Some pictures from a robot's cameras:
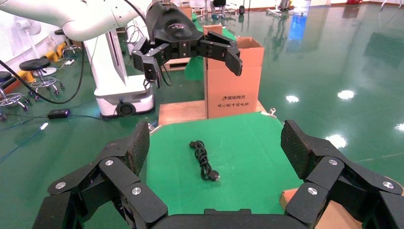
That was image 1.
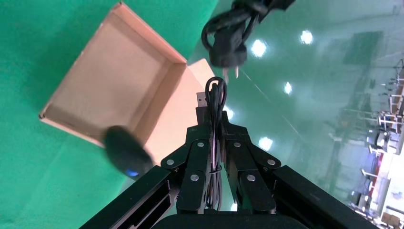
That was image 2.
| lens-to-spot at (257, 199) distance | 8 cm. |
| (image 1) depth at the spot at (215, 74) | 147 cm. |
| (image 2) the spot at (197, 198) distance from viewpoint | 8 cm. |
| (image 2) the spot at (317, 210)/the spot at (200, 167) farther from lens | The spot at (200, 167). |
